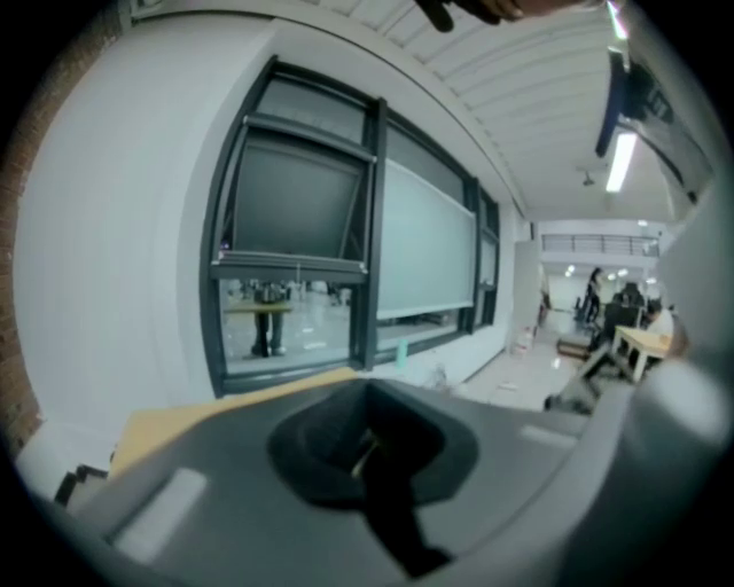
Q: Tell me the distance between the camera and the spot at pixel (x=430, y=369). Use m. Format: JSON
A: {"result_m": 1.204}
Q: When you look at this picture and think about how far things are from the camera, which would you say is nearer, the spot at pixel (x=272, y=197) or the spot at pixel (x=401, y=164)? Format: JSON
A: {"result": "spot at pixel (x=272, y=197)"}
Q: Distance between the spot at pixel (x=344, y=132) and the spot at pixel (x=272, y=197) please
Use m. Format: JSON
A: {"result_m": 0.823}
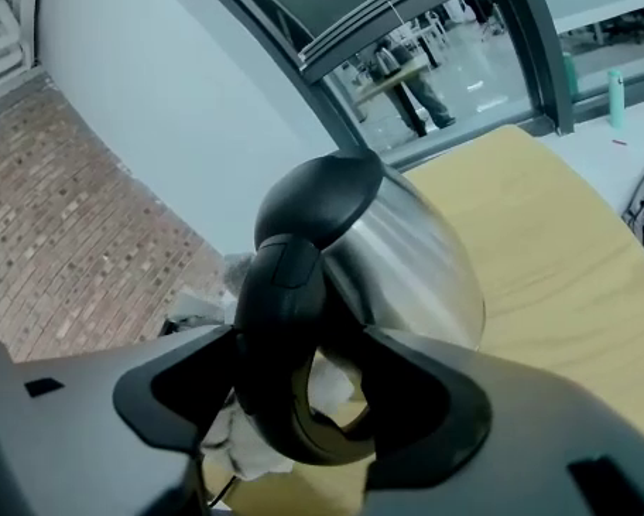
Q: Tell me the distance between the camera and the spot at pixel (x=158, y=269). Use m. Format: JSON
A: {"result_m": 1.151}
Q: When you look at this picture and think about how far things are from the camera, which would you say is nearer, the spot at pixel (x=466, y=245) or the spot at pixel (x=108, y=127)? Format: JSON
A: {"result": "spot at pixel (x=466, y=245)"}
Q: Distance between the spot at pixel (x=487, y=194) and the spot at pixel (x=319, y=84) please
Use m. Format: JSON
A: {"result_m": 0.870}
